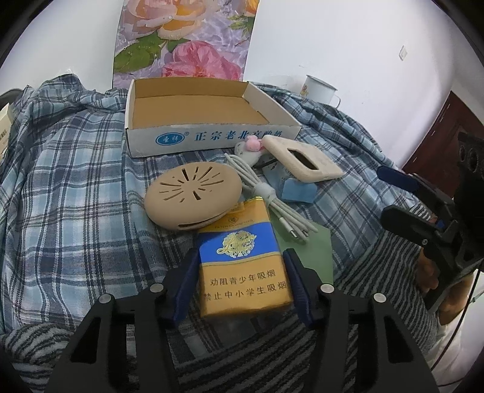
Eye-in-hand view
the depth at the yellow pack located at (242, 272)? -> The camera is 4.0in from the yellow pack located at (242, 272).
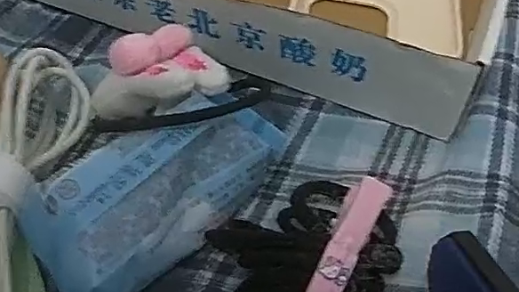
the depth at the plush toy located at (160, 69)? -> The camera is 6.7in from the plush toy located at (160, 69).
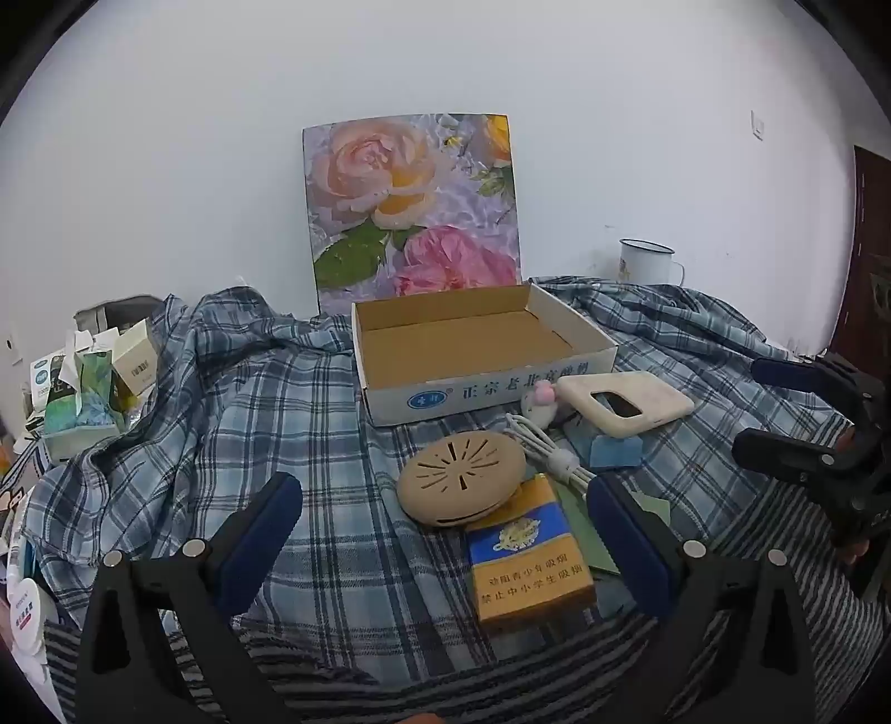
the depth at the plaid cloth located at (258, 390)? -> The camera is 11.5in from the plaid cloth located at (258, 390).
